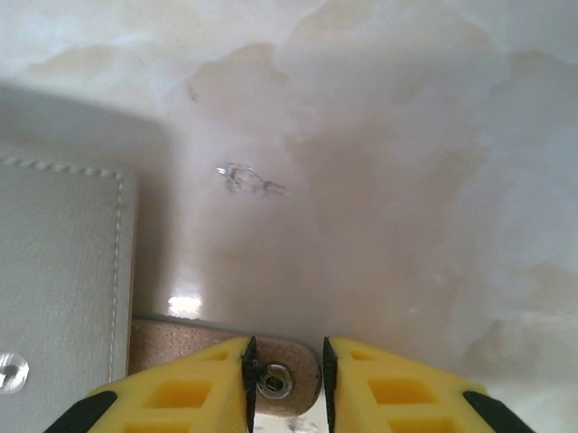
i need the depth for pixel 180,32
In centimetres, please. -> about 7.9cm
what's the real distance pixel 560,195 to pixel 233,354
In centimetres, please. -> about 8.4cm
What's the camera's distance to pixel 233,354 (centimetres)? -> about 7.9cm
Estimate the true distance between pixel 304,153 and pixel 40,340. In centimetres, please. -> about 7.7cm
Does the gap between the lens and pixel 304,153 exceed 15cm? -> nope
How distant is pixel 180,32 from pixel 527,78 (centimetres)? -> about 7.8cm
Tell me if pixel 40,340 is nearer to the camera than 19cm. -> yep
